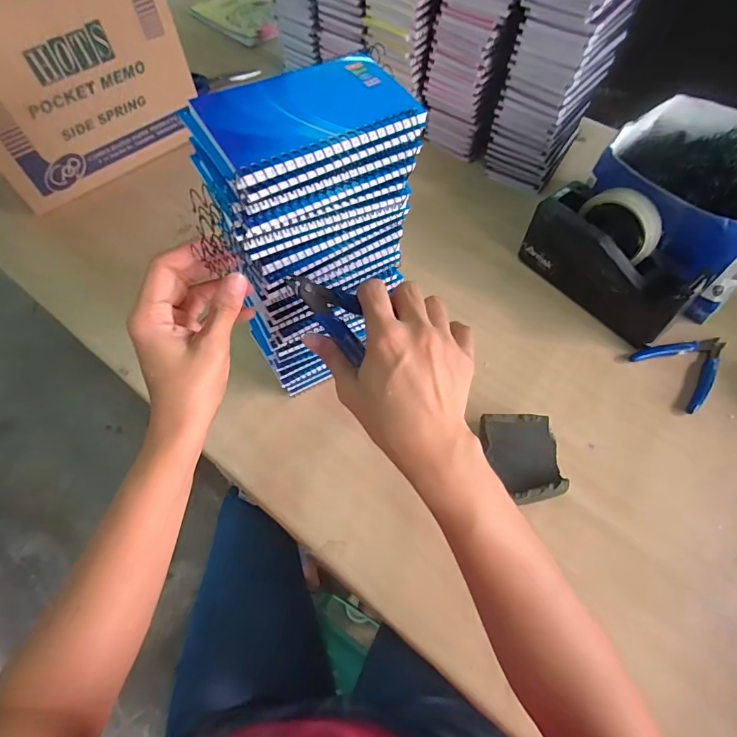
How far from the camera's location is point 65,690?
27.7cm

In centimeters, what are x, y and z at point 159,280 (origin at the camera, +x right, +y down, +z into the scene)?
(-14.0, -5.9, 28.9)

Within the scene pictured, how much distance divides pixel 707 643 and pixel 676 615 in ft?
0.099

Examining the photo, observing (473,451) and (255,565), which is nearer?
(473,451)

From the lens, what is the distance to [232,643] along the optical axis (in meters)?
0.525

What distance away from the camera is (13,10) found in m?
0.515

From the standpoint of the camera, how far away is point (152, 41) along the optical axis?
64.6cm

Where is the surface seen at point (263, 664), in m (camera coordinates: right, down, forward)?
(-0.129, 0.364, 0.530)

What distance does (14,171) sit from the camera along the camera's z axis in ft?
2.022

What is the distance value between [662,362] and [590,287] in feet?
0.412

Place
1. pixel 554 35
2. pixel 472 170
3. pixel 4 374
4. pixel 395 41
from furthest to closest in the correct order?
1. pixel 4 374
2. pixel 472 170
3. pixel 395 41
4. pixel 554 35

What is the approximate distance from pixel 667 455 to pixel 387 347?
0.394 meters

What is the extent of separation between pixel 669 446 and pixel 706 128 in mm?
438

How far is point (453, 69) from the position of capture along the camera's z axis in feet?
2.108

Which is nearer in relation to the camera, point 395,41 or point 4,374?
point 395,41

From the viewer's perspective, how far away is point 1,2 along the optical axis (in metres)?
0.503

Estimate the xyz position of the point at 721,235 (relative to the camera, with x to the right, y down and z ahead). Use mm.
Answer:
(382, -144, 467)

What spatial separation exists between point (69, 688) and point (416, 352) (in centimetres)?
31.1

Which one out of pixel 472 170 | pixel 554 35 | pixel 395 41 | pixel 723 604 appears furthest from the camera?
pixel 472 170

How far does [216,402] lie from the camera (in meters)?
0.307

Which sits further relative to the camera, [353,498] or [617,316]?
[617,316]

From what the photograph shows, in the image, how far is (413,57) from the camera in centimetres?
65.4

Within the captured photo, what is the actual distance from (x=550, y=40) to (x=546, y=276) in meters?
0.287
